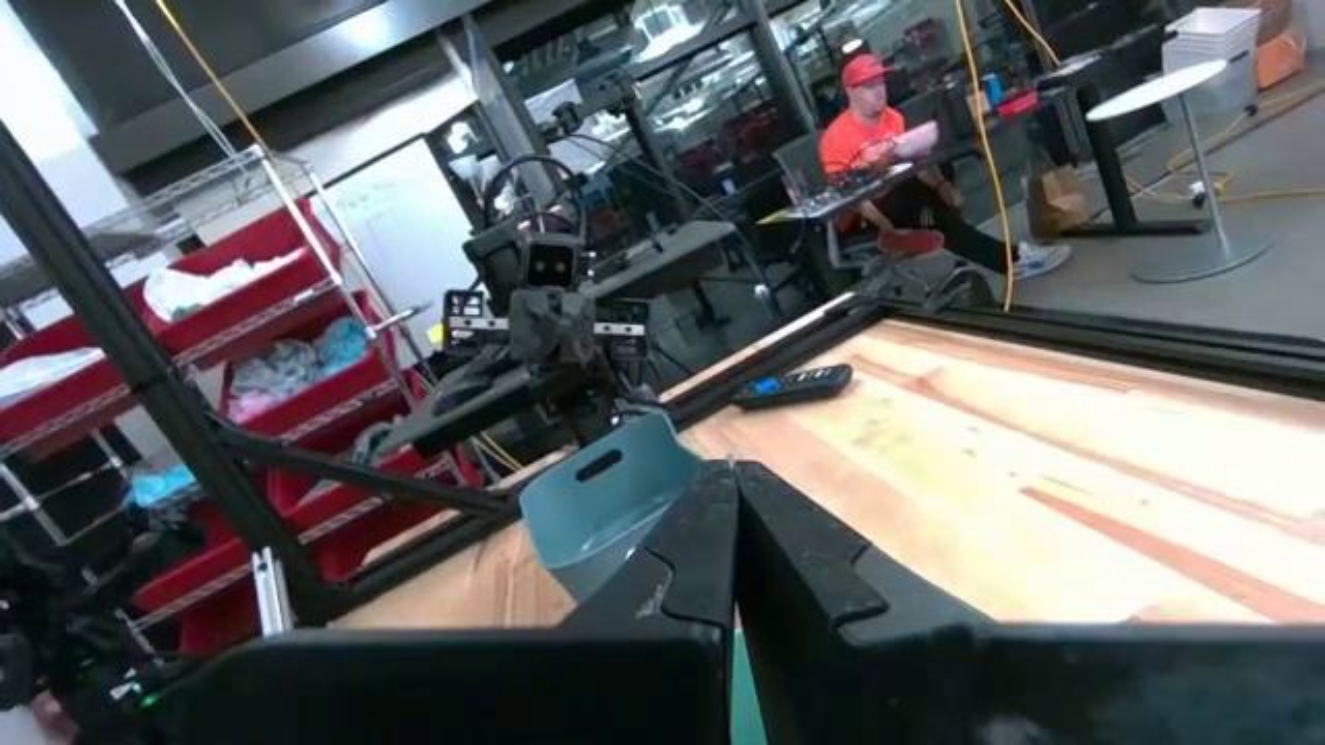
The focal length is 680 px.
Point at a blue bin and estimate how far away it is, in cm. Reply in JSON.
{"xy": [595, 503], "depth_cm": 60.8}
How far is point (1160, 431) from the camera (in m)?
0.39
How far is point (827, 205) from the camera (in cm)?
277.5
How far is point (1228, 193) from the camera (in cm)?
286.4
